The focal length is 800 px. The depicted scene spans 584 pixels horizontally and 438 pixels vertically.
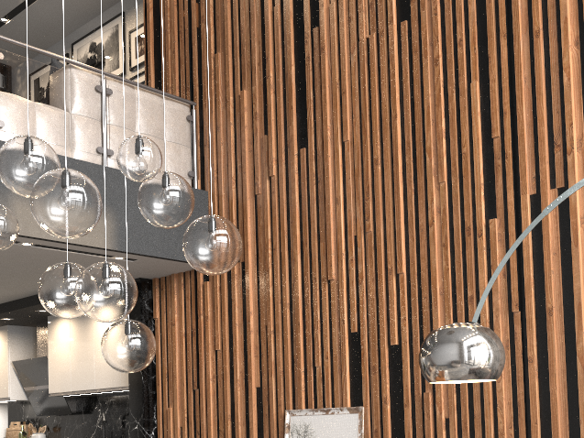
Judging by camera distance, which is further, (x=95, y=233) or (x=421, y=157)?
(x=95, y=233)

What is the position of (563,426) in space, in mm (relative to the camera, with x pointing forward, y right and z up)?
(4216, 1488, -1118)

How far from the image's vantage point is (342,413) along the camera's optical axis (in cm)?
528

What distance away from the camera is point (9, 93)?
5702mm

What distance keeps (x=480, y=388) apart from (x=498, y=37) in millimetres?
2078

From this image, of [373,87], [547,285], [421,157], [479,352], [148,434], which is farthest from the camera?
[148,434]

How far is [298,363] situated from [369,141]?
1.60 metres

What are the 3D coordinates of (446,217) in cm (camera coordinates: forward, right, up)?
(501, 95, 1)

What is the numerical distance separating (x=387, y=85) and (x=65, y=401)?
5.00 metres

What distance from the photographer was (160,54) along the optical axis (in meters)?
7.44

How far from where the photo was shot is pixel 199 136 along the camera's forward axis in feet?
22.6

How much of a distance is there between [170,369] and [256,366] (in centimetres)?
105

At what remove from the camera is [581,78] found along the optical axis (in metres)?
4.57

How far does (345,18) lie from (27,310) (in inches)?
167

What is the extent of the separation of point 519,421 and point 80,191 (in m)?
2.85

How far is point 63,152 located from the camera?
5932 millimetres

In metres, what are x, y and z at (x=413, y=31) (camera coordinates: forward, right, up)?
(5.45, 0.78, 1.17)

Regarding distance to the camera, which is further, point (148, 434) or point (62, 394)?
point (62, 394)

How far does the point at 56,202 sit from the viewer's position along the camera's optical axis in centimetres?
274

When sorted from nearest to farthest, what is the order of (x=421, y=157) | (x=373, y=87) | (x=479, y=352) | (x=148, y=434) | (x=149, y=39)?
(x=479, y=352) → (x=421, y=157) → (x=373, y=87) → (x=148, y=434) → (x=149, y=39)

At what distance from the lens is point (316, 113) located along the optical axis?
5949mm

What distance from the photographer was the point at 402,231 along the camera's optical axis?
17.1 feet

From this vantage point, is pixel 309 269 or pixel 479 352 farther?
pixel 309 269
